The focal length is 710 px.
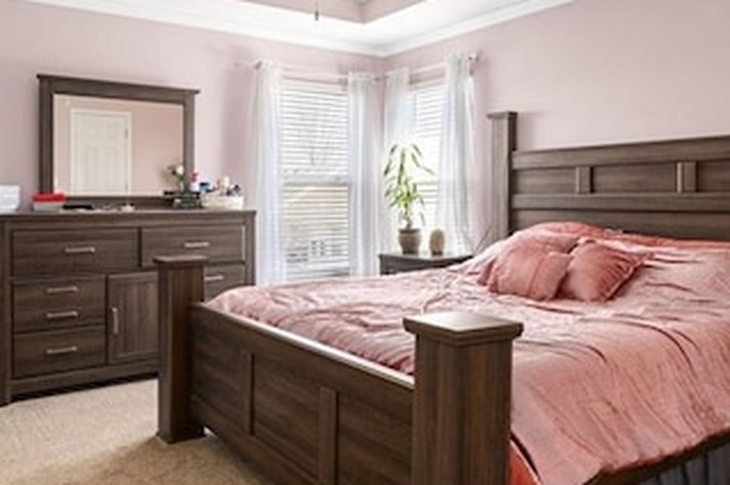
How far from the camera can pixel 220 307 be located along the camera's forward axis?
10.9 feet

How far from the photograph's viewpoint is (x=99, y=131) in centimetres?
483

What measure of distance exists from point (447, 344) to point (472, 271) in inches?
94.1

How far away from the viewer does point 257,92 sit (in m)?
5.47

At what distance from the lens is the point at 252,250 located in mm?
4993

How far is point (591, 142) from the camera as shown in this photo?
431 centimetres

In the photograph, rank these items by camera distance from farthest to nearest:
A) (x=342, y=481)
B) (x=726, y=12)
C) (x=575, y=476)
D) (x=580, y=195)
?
(x=580, y=195), (x=726, y=12), (x=342, y=481), (x=575, y=476)

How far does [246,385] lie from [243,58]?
3186 millimetres

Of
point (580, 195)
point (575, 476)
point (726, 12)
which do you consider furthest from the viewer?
point (580, 195)

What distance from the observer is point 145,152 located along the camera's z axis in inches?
197

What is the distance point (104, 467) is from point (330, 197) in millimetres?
3136

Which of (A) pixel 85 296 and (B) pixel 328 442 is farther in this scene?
(A) pixel 85 296

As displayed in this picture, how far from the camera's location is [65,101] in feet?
15.4

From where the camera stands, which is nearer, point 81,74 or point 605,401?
point 605,401

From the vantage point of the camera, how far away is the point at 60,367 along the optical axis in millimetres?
4377

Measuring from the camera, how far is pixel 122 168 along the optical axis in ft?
16.1

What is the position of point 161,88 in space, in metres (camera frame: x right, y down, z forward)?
(-1.42, -1.10, 5.03)

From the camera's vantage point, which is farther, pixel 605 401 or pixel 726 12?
pixel 726 12

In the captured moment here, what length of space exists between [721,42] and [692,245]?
3.64ft

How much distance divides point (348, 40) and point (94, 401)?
3.34 m

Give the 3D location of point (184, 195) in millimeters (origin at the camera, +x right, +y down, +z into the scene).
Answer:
(-1252, -339, 5030)

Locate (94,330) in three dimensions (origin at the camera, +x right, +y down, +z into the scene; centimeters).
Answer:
(-163, 52, 447)

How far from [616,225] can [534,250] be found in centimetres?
72
